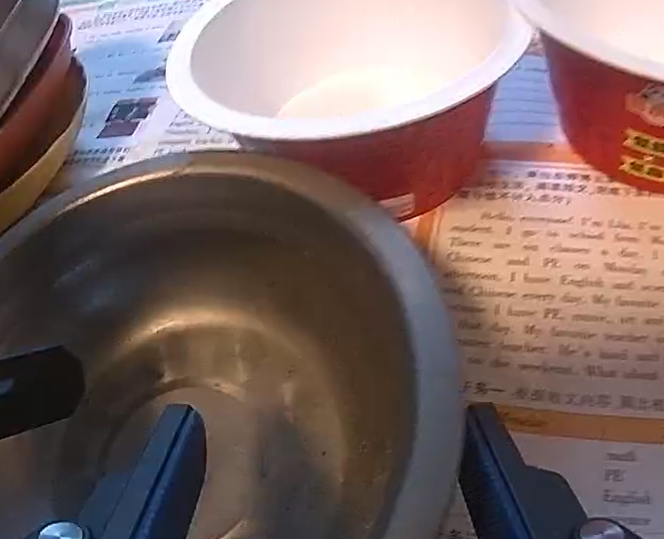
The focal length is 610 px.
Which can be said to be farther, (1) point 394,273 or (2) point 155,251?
(2) point 155,251

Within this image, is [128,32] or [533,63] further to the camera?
[128,32]

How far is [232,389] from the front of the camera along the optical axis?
160mm

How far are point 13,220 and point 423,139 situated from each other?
165 millimetres

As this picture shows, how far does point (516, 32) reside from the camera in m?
0.147

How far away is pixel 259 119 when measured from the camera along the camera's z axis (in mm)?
145

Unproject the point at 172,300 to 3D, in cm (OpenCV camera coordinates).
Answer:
(-4.4, 0.9, 16.6)

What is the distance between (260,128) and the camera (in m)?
0.143

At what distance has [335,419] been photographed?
0.147 meters

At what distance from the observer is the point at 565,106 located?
0.173 meters

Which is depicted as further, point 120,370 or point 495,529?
point 120,370

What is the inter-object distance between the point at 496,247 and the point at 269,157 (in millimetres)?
70

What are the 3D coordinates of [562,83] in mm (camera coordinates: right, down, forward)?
(68, -55, 165)

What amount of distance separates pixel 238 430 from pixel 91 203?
0.240ft

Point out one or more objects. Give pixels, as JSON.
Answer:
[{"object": "yellow plate", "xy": [13, 212]}]

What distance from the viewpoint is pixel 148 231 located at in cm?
16.1

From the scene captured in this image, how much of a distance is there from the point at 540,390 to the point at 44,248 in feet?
0.453

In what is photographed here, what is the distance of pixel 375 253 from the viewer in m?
0.129
